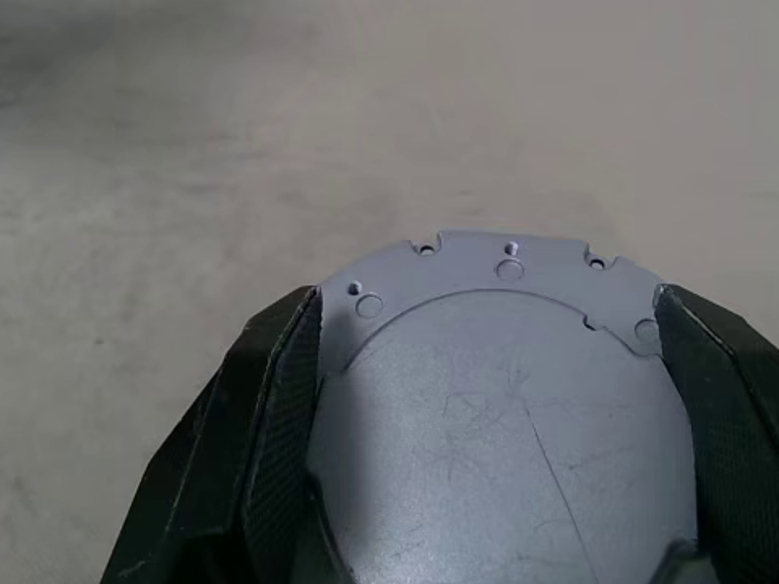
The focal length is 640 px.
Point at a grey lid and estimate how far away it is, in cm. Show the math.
Position in the image: (500, 456)
Endpoints: (317, 417), (685, 417)
Apparent size = 685 - 317 = 368 px
Physical size ≈ 5.2 cm
Depth = focal length · physical size / apparent size = 640 · 5.2 / 368 = 9.0 cm
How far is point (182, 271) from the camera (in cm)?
15.4
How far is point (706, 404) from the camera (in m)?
0.083
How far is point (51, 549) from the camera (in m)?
0.115
